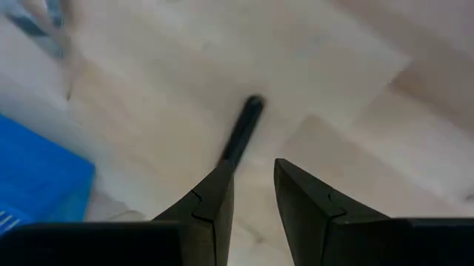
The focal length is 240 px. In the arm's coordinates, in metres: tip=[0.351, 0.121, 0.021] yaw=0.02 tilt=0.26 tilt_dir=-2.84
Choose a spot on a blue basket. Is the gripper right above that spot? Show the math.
Blue basket: at (47, 174)
Where the gripper would land: (266, 146)
Error right in the image: about -0.120 m
Error up in the image: about -0.016 m
Image right, in the arm's axes = (cos(yaw), sin(yaw)) = (cos(0.02), sin(0.02)) = (1.000, 0.020)
Image up, in the arm's axes = (-sin(yaw), cos(yaw)) = (-0.020, 1.000)
Move = error right * image right + error up * image up = -0.120 * (1.000, 0.020) + (-0.016) * (-0.020, 1.000) = (-0.120, -0.018) m
New position = tip + move = (0.351, 0.121) + (-0.120, -0.018) = (0.231, 0.103) m
Distance to move = sqrt((-0.120)^2 + (-0.018)^2) = 0.121 m
Lined up (within 0.02 m)? 0.121 >= 0.02, so no
